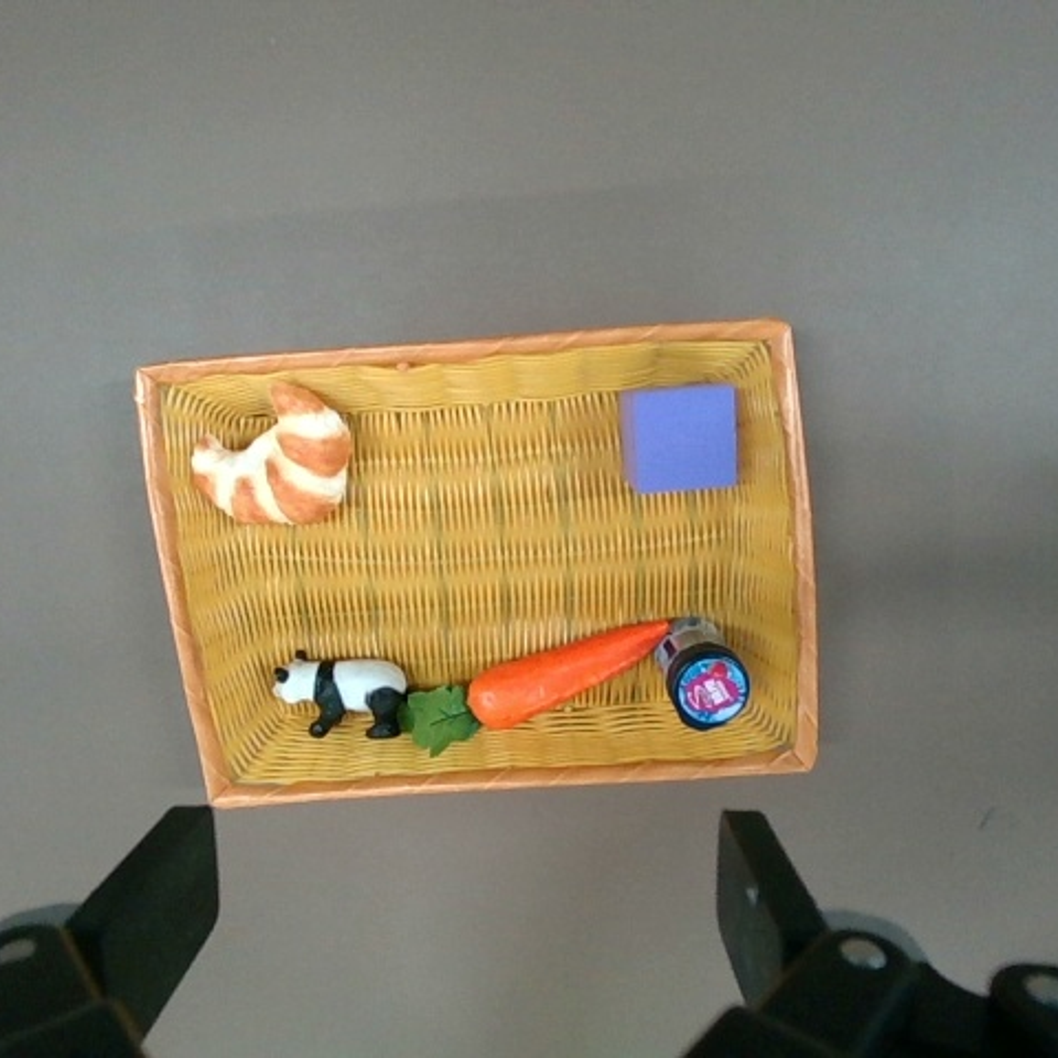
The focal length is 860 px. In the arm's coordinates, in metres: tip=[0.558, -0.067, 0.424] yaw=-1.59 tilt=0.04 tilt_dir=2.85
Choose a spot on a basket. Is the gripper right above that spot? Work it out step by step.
Basket: at (492, 538)
Going straight down, the gripper lands at: (512, 552)
Offset right in the image ≈ -0.014 m
Offset up in the image ≈ 0.010 m
Image right, in the arm's axes = (cos(yaw), sin(yaw)) = (cos(-1.59), sin(-1.59)) = (-0.019, -1.000)
Image up, in the arm's axes = (-sin(yaw), cos(yaw)) = (1.000, -0.019)
Move = offset right × image right + offset up × image up = -0.014 × (-0.019, -1.000) + 0.010 × (1.000, -0.019) = (0.010, 0.014) m
New position = tip + move = (0.558, -0.067) + (0.010, 0.014) = (0.568, -0.053) m
Length of the move = √(0.010² + 0.014²) = 0.017 m
Lined up (within 0.02 m)? 0.017 < 0.02, so yes
